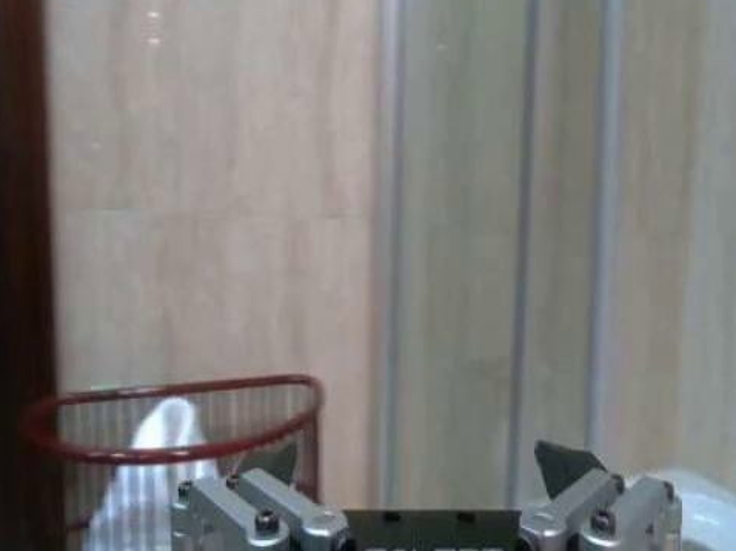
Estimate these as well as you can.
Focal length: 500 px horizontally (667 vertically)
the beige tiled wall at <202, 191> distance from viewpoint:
83.1 centimeters
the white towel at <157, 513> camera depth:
60.3 centimeters
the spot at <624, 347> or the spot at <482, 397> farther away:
the spot at <624, 347>
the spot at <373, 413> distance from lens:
91.3 centimeters
